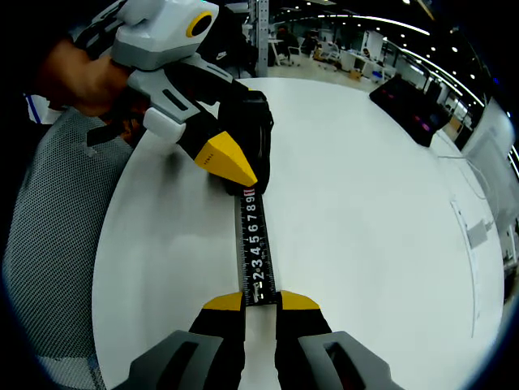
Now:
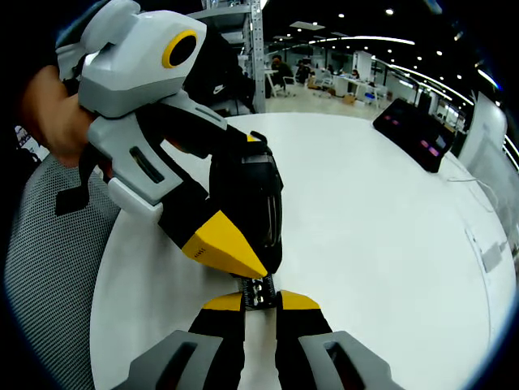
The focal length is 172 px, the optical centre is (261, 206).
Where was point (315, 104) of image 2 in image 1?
[319, 75]
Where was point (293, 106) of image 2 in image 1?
[296, 75]
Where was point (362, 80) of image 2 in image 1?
[370, 58]
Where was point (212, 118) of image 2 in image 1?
[221, 74]
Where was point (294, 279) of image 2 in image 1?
[282, 201]
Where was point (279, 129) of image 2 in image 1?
[278, 91]
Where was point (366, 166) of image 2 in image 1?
[355, 127]
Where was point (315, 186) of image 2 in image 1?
[305, 135]
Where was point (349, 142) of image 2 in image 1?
[342, 106]
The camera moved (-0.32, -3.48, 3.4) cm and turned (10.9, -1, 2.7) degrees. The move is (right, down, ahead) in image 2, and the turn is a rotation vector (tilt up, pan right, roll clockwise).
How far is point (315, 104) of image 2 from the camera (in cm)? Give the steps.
Same point in image 1: (319, 75)
Lens distortion: too large to triangulate
Depth: about 269.7 cm
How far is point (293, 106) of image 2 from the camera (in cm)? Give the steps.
Same point in image 1: (296, 75)
Lens distortion: too large to triangulate
Depth: about 256.6 cm
